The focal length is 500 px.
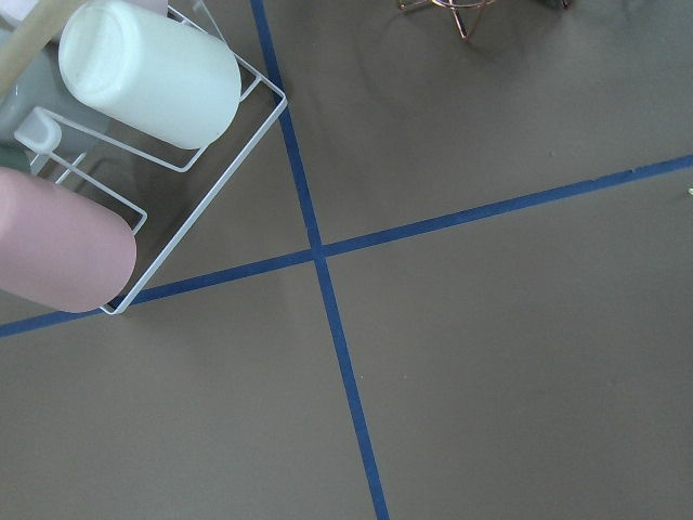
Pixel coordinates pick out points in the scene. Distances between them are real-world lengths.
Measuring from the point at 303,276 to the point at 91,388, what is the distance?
19.9 cm

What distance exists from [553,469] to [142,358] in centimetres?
34.9

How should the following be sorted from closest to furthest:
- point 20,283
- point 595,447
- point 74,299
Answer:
point 20,283, point 74,299, point 595,447

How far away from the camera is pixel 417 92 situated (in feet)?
1.374

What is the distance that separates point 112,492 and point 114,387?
3.40 inches

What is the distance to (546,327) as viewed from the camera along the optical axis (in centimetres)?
41.1

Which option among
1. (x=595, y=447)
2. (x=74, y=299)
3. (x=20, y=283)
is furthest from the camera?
(x=595, y=447)

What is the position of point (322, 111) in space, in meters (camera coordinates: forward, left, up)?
(0.420, 0.021, 0.127)

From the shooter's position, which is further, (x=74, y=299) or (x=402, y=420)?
(x=402, y=420)

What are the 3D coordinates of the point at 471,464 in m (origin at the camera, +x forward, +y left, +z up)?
(0.409, -0.101, -0.164)

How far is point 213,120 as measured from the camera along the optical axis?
0.318 metres

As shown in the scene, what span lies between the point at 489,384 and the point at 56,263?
0.324 metres

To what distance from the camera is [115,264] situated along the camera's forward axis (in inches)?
13.25

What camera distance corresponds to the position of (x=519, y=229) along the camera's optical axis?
0.414 metres

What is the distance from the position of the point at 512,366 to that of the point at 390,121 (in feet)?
0.738

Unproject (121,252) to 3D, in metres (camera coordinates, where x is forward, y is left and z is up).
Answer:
(0.341, 0.152, 0.007)

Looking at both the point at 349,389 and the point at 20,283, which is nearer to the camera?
the point at 20,283

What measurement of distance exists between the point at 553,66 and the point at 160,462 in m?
0.461

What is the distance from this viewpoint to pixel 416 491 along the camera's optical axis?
41.0 centimetres

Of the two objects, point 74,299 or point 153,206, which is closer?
point 74,299

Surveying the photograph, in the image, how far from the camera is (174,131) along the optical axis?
31.2 centimetres

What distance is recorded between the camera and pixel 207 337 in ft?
1.367

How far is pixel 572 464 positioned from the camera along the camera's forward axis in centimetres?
40.8
